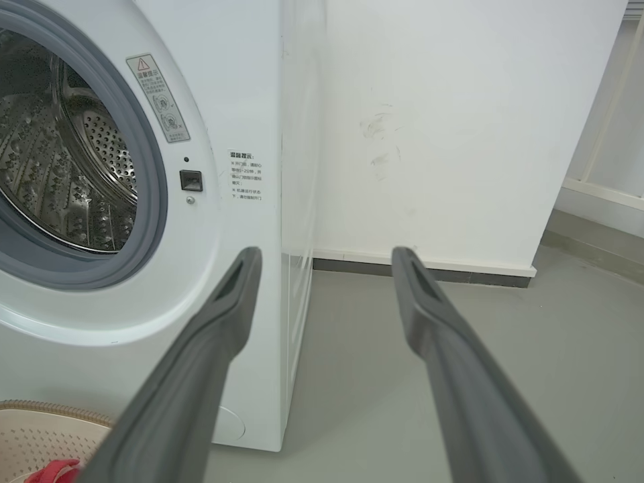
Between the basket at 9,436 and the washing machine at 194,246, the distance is 43.7cm.
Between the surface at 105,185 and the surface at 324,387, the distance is 68.0cm.
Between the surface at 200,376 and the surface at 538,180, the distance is 103.2cm.
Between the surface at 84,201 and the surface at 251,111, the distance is 61.9cm.
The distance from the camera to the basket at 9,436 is 47.4cm.
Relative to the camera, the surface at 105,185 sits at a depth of 77.3cm.
